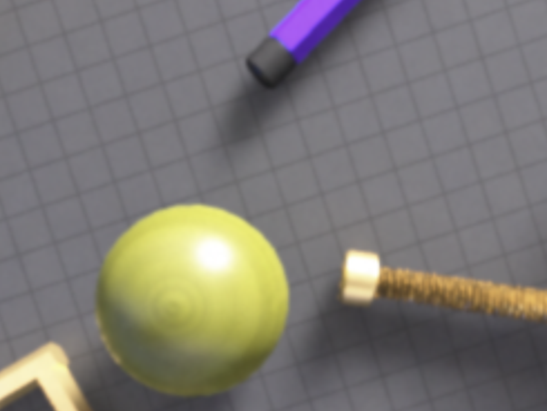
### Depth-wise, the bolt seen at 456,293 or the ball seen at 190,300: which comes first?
ball

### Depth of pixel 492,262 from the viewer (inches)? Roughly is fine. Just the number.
6

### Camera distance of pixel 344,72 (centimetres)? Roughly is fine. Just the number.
16

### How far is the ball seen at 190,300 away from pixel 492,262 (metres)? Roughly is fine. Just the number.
0.08

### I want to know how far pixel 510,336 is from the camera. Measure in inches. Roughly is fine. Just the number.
6

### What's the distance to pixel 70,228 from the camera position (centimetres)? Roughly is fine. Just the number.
16

